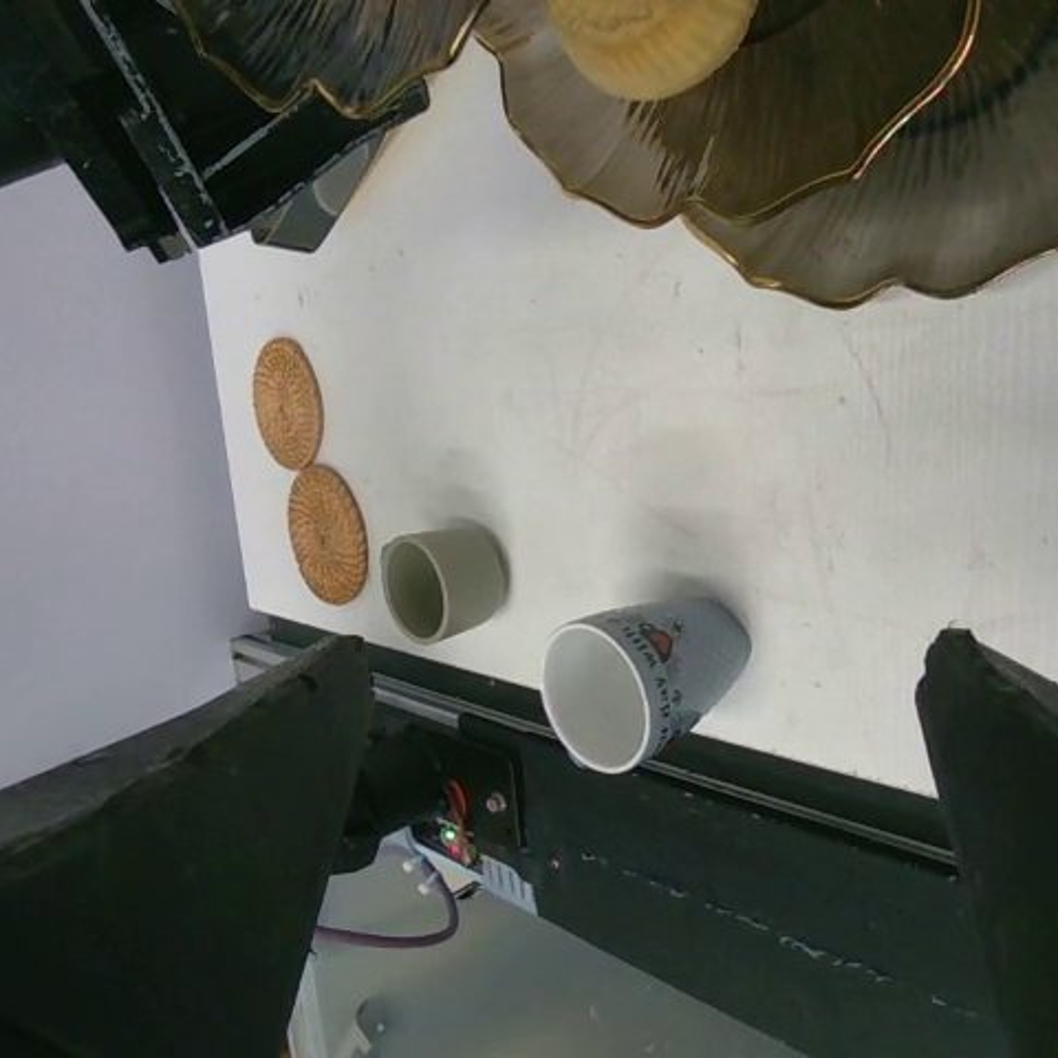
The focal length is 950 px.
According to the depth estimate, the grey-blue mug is 39.6 cm from the camera.
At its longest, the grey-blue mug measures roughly 10.1 cm.
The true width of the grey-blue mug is 5.9 cm.
